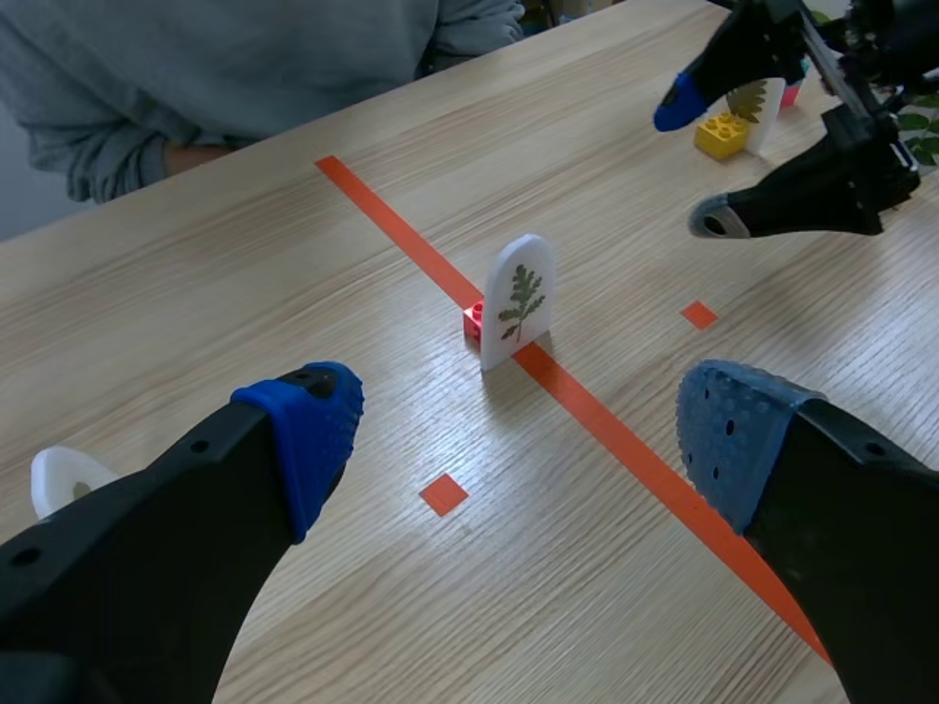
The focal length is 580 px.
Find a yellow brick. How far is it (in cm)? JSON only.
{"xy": [719, 135], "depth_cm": 49.9}
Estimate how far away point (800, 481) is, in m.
0.091
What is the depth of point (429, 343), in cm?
38.9
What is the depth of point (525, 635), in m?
0.278
